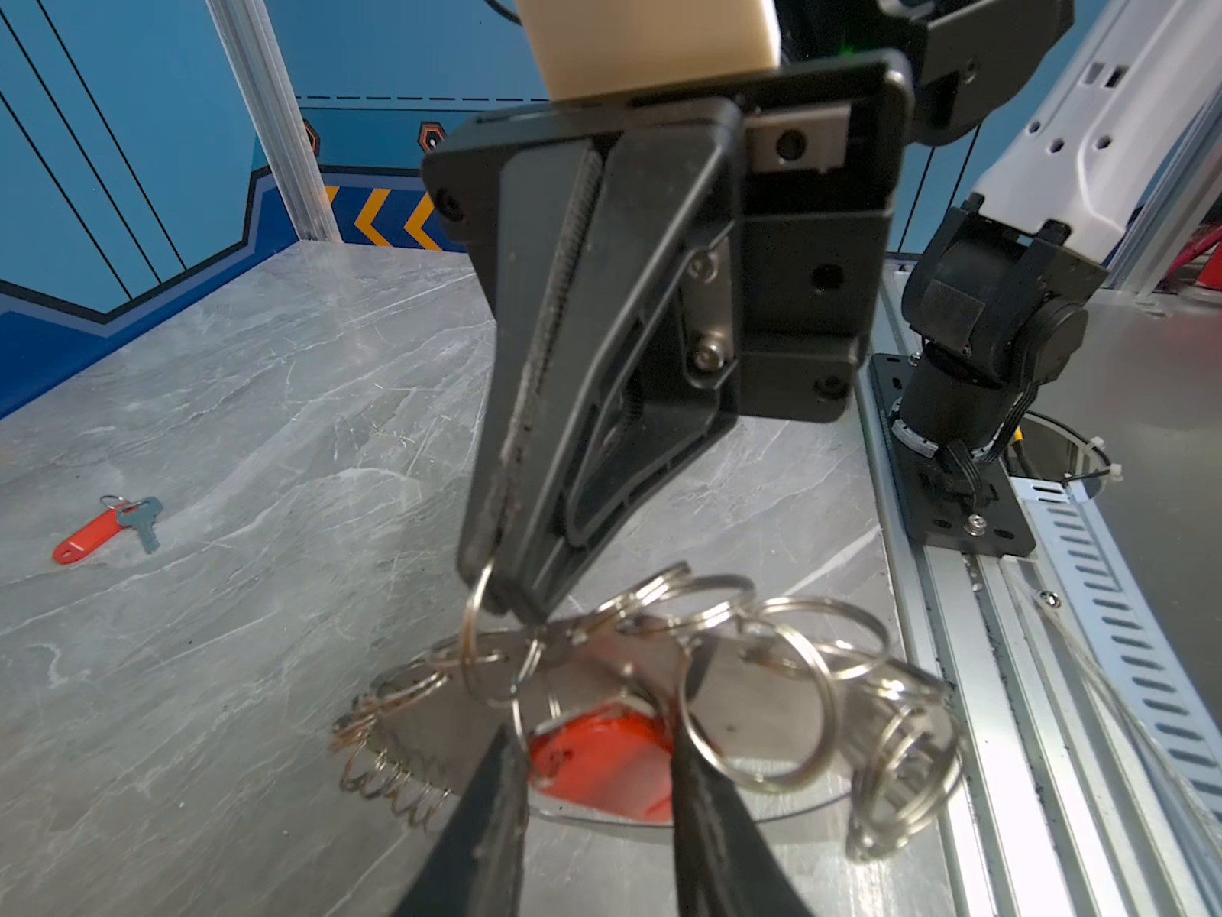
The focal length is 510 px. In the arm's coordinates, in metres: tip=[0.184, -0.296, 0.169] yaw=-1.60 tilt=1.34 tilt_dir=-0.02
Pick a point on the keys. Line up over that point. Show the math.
Keys: pixel (111, 528)
Going straight down, the gripper lands at: (598, 777)
Error right in the image ≈ -0.328 m
Error up in the image ≈ 0.195 m
Image right, in the arm's axes = (cos(yaw), sin(yaw)) = (cos(-1.60), sin(-1.60)) = (-0.029, -1.000)
Image up, in the arm's axes = (-sin(yaw), cos(yaw)) = (1.000, -0.029)
Move = error right × image right + error up × image up = -0.328 × (-0.029, -1.000) + 0.195 × (1.000, -0.029) = (0.205, 0.322) m
Goal = tip + move = (0.184, -0.296) + (0.205, 0.322) = (0.389, 0.026) m
Length of the move = √(0.205² + 0.322²) = 0.382 m
Already lined up (within 0.02 m)? 0.382 ≥ 0.02, so no
